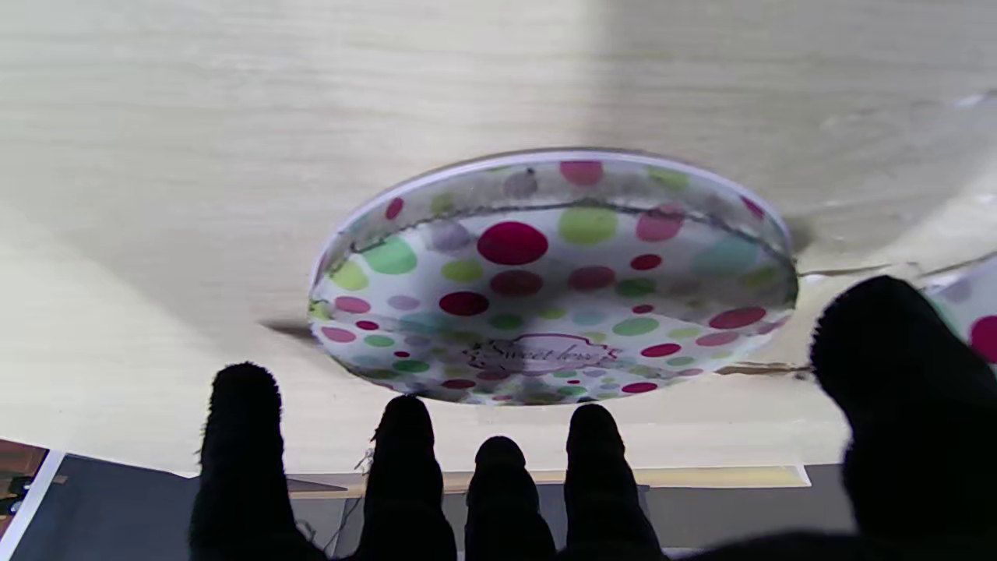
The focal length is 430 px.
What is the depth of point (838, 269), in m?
0.12
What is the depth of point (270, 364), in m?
0.17
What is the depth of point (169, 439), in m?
0.30
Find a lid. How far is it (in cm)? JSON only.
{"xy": [544, 281], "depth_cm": 7.6}
